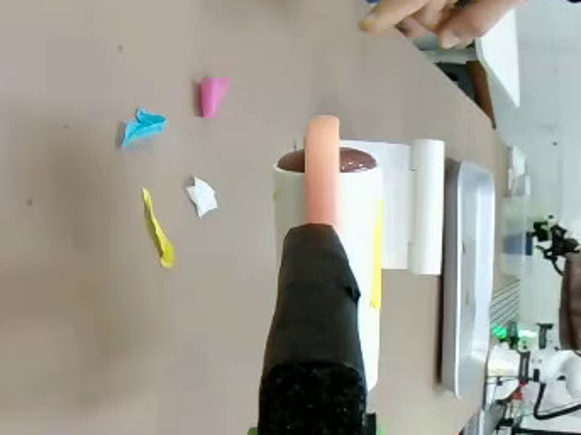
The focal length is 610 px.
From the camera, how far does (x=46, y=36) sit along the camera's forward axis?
0.256 metres

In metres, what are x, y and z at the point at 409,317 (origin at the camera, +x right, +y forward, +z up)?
(0.146, 0.731, -0.120)

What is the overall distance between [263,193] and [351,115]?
6.99 inches

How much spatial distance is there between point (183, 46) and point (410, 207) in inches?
9.03

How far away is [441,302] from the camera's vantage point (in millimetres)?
874

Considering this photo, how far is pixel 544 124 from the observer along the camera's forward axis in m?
3.909

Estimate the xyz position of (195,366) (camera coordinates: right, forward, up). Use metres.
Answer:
(-0.057, 0.355, -0.089)

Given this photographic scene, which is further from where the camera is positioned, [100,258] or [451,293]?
[451,293]

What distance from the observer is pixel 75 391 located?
26.9 centimetres

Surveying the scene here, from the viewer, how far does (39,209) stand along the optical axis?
254mm

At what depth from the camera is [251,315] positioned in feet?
1.354

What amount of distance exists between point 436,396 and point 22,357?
2.452 ft

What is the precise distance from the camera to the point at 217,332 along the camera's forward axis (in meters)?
0.375

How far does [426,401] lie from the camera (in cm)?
82.6

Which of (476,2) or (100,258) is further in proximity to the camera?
(476,2)

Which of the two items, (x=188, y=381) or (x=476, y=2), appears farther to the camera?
(x=476, y=2)

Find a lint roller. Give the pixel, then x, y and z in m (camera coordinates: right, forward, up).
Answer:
(326, 202), at (0.010, 0.175, 0.005)

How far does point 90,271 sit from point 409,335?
1.728 feet
